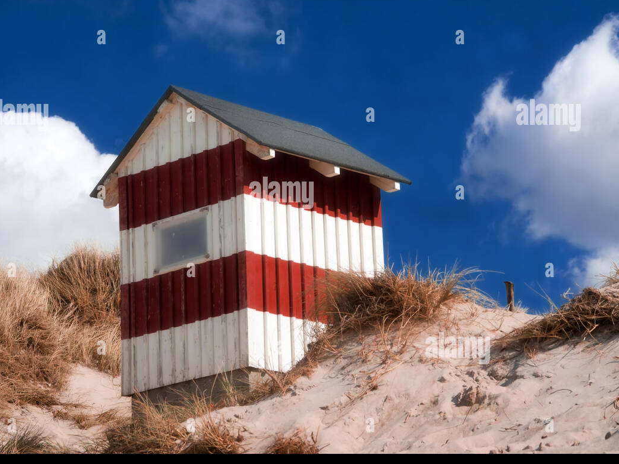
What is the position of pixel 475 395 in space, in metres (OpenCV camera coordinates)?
(1.61, 1.58, 8.39)

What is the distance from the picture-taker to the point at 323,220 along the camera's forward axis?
1267 cm

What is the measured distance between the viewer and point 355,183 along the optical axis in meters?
13.4

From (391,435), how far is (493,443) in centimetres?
116

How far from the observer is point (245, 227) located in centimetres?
1140

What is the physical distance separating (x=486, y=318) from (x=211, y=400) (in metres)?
3.71

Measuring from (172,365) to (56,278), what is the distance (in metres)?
10.5

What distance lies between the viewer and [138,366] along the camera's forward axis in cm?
1239

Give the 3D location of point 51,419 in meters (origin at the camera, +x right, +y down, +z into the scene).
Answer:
(-4.71, 3.42, 15.52)

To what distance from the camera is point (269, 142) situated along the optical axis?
11.6m

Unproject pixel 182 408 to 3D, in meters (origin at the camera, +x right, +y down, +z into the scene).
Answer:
(-1.43, 1.99, 9.62)

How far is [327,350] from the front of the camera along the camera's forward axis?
10383 mm

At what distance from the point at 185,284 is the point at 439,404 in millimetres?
4718

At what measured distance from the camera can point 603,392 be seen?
7789 mm

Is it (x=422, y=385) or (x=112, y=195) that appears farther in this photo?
(x=112, y=195)

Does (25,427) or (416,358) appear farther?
(25,427)

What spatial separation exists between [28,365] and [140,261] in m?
5.54

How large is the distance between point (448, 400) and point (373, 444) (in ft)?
2.89

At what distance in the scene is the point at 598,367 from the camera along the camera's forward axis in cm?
821
